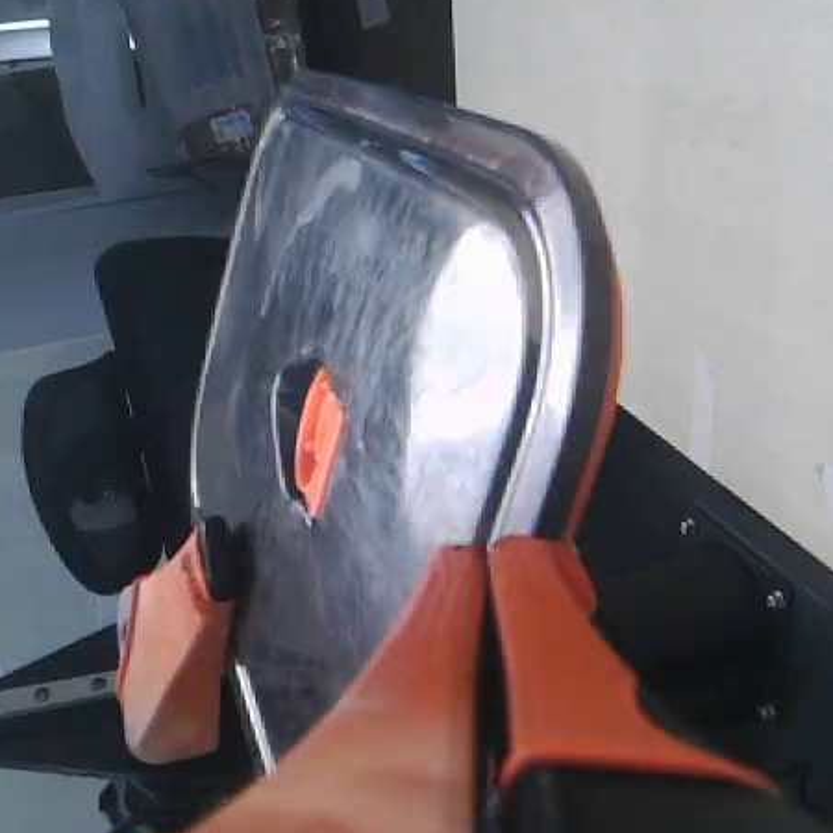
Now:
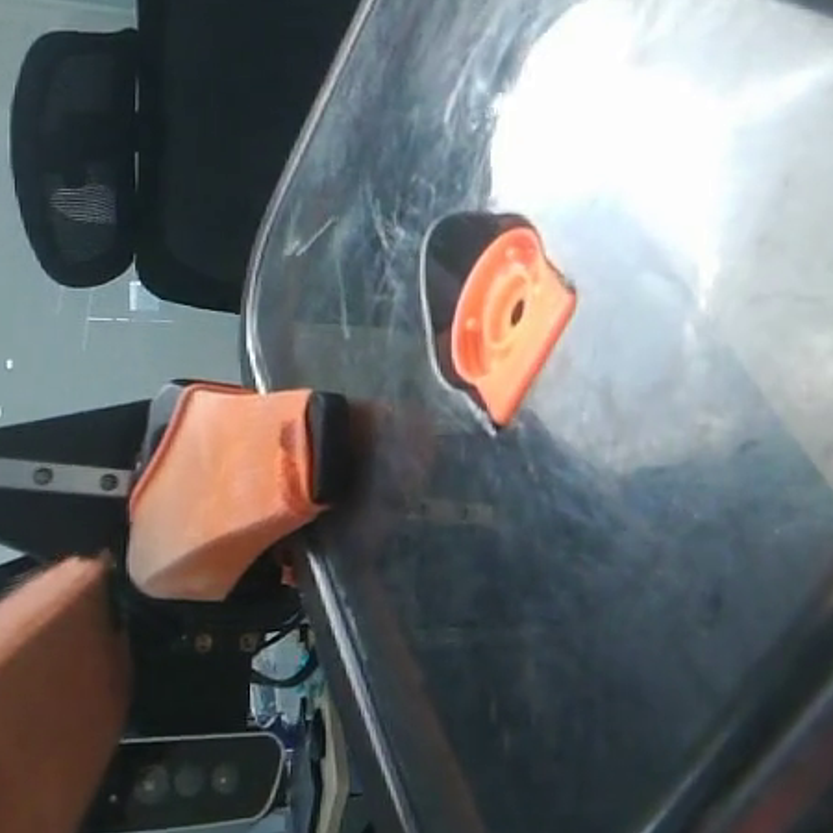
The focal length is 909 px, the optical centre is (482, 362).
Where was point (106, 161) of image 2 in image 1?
[116, 471]
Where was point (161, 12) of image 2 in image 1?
[132, 329]
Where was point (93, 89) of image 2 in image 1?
[89, 413]
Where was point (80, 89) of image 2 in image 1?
[78, 417]
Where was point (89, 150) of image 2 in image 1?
[99, 466]
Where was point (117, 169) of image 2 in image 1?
[127, 474]
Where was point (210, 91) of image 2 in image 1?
[190, 380]
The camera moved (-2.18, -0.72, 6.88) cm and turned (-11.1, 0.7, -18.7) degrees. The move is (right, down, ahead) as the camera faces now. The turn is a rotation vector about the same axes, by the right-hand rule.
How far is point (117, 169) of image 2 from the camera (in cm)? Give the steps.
Match in image 1: (127, 474)
Lens distortion: small
With the camera's turn undone = (127, 474) rotated by (11.1, -0.7, 18.7) degrees = (123, 177)
Parallax in y = 177 − 169 = 8 px, too small to triangulate
Depth ≈ 90.6 cm
